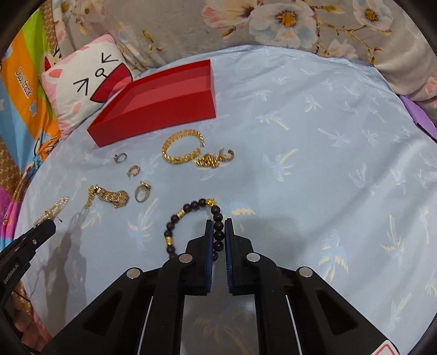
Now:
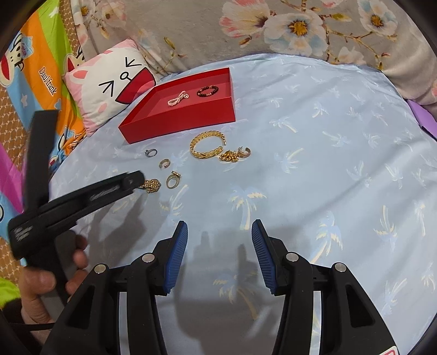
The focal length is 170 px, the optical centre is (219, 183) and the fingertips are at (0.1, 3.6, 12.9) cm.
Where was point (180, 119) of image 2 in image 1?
[154, 117]
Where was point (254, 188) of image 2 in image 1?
[239, 202]
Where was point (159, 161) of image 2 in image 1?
[128, 168]
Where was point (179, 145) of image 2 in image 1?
[150, 148]
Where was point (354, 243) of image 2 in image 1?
[360, 265]
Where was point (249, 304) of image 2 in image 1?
[240, 344]
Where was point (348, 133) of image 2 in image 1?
[346, 131]
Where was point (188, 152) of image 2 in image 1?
[159, 156]
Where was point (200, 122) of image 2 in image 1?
[175, 119]
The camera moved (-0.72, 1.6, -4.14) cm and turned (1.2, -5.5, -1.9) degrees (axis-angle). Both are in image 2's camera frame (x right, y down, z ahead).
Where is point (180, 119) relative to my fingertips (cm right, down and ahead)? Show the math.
Same point in image 1: (154, 117)
Lens distortion: too large to triangulate
Estimated depth ≈ 29.0 cm
Right of the camera ≈ -7.1 cm
Down from the camera ≈ -11.8 cm
From the fingertips = (right, down, depth) − fingertips = (-7.1, -11.8, 29.0) − (0.1, 3.6, 12.9) = (-7.2, -15.4, 16.1) cm
Would the fingertips close on that exact spot? no
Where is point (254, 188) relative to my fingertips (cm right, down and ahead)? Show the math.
Same point in image 1: (239, 202)
Lens distortion: small
Without the rotation = (239, 202) rotated by (-1.2, 5.5, 1.9) degrees = (255, 207)
Disparity in y = 207 − 188 = 19 px
Pixels from centre = 207 − 183 = 24 px
Depth = (focal length × move down − pixels from centre × move ahead) / disparity = (170 × 1.6 − 24 × (-4.14)) / 19 = (272 − (-99.36)) / 19 = 371.36 / 19 = 19.5 cm
Right of the camera = (x − centre x) × depth / focal length = (254 − 219) × 19.5 / 170 = 4.0 cm
Down from the camera = (y − centre y) × depth / focal length = (188 − 183) × 19.5 / 170 = 0.6 cm
From the fingertips = (right, down, depth) − fingertips = (4.0, 0.6, 19.5) − (0.1, 3.6, 12.9) = (3.9, -3.0, 6.6) cm
Would the fingertips close on that exact spot? no
